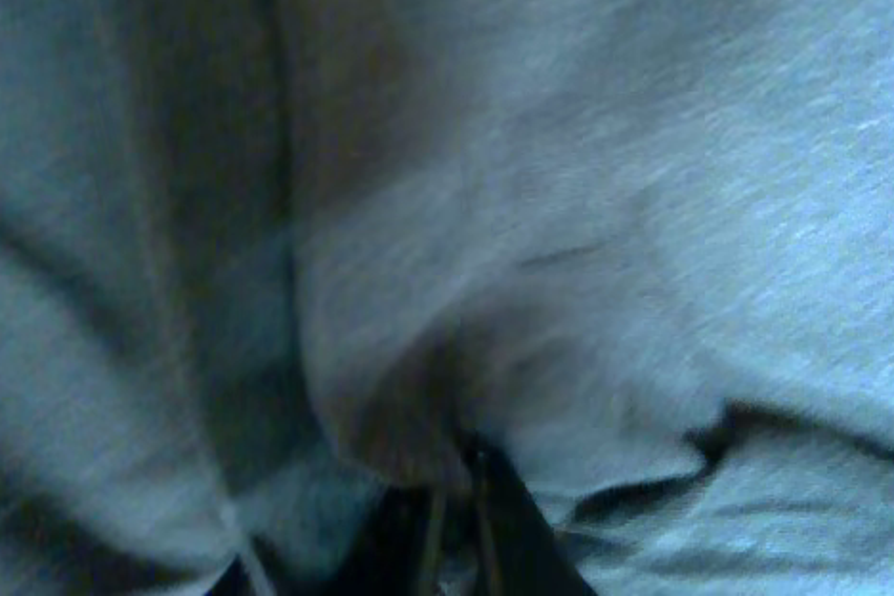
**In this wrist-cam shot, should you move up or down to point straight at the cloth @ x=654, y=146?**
up

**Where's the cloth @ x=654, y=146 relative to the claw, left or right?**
right

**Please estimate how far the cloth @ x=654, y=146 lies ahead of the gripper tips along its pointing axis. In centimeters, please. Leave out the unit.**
1.6

